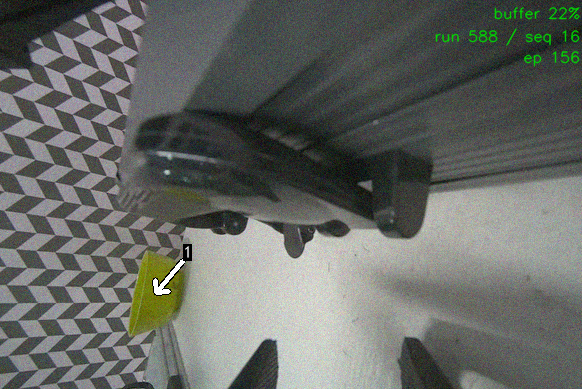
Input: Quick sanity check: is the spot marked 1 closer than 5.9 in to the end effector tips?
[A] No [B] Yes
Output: A
